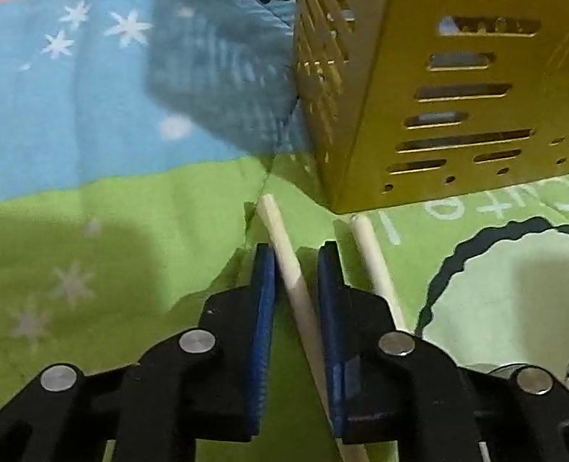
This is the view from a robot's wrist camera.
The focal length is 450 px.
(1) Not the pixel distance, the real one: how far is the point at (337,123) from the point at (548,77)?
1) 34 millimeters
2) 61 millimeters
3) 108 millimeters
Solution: 2
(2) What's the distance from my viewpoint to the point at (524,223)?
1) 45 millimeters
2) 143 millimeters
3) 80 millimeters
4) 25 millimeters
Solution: 2
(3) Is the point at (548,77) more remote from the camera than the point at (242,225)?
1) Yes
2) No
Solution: 2
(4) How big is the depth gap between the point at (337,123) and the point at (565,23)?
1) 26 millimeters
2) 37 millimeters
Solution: 2
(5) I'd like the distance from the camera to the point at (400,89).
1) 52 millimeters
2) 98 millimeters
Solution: 2
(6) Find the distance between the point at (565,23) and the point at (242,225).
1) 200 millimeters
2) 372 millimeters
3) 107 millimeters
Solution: 3
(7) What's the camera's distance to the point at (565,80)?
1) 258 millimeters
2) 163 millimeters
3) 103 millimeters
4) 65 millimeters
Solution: 3
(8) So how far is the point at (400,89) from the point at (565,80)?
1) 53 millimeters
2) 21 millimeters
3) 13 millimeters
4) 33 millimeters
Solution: 1
